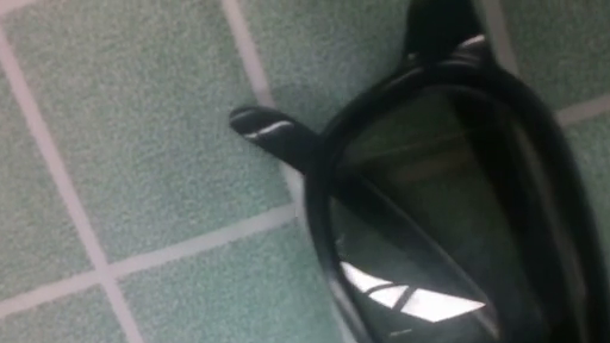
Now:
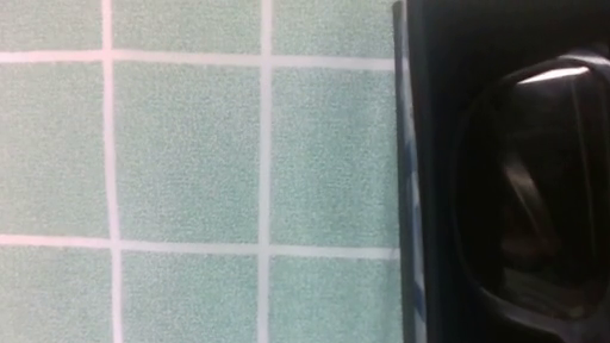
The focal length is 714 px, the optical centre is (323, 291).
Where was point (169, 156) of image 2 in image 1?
out of view
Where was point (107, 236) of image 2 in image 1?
out of view
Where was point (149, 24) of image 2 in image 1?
out of view
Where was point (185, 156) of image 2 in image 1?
out of view
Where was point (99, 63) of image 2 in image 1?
out of view
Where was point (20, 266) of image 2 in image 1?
out of view
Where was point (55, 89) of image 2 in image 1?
out of view
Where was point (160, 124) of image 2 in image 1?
out of view
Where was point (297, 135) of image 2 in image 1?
out of view
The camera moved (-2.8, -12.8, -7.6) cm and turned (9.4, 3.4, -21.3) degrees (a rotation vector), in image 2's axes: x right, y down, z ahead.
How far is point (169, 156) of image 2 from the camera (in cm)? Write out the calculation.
Same point in image 1: out of view, so can't triangulate
Depth ≈ 18.9 cm
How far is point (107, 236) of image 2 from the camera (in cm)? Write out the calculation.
Same point in image 1: out of view, so can't triangulate
Depth ≈ 19.2 cm
